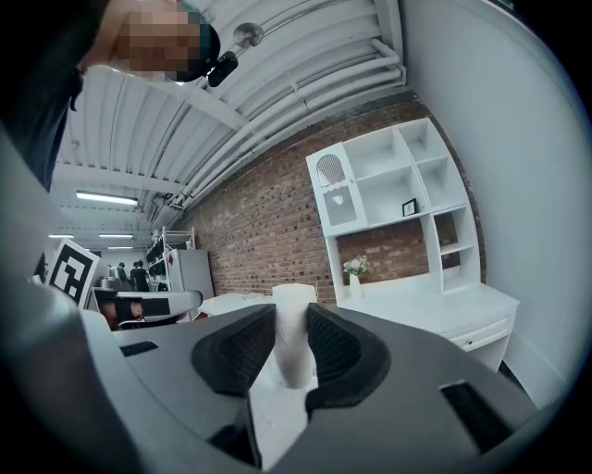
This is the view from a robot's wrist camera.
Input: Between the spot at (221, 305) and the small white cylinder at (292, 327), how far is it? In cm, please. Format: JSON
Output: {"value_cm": 166.2}
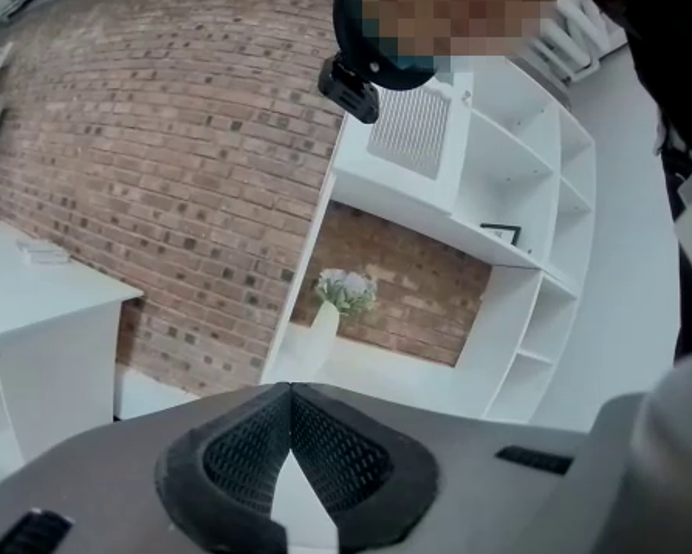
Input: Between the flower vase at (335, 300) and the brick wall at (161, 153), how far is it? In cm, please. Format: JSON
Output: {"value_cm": 82.1}
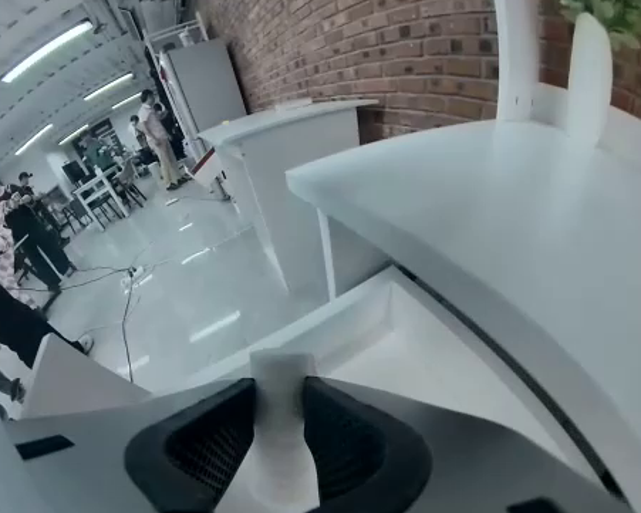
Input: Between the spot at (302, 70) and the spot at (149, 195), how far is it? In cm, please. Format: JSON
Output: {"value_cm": 334.1}
